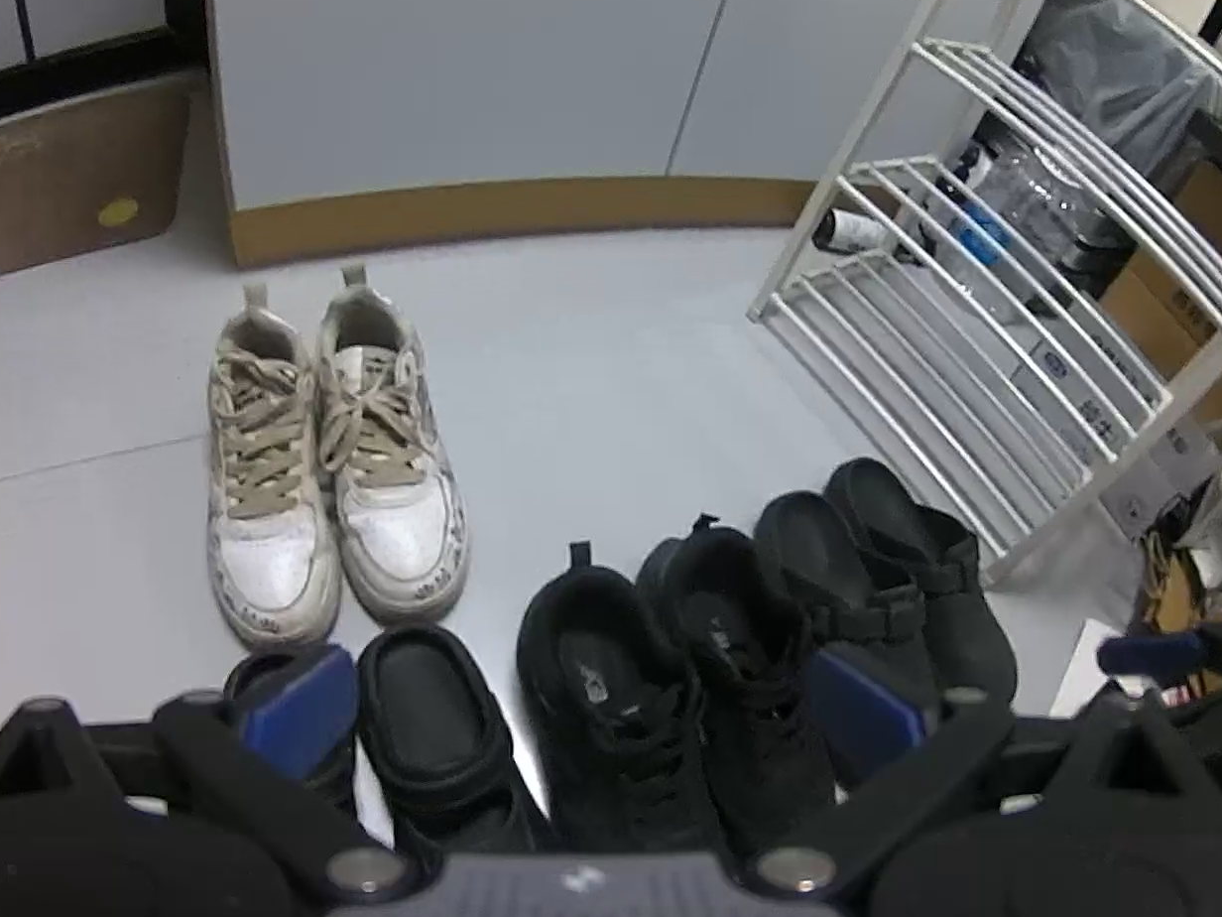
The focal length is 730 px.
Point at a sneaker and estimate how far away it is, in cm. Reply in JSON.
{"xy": [398, 501], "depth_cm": 54.2}
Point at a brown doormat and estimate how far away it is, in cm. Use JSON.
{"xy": [89, 175], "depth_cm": 76.8}
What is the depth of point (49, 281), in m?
0.665
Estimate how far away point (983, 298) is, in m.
0.965
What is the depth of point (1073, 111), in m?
0.792
